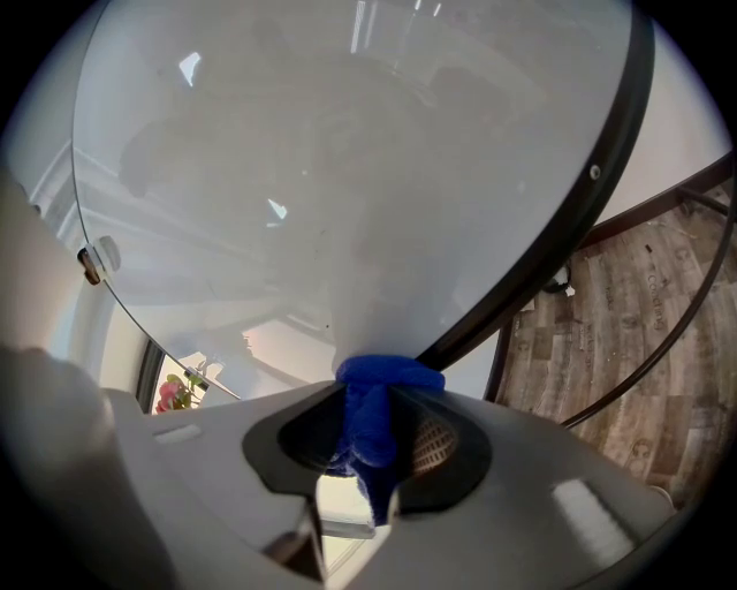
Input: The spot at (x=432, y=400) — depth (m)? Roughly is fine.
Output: 0.08
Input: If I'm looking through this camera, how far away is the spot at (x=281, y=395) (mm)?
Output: 75
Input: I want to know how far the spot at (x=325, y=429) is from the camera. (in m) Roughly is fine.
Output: 0.08
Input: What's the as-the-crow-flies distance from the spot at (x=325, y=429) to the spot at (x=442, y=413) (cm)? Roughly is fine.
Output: 6
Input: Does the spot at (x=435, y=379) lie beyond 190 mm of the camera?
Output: No
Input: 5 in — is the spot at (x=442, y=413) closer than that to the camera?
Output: Yes
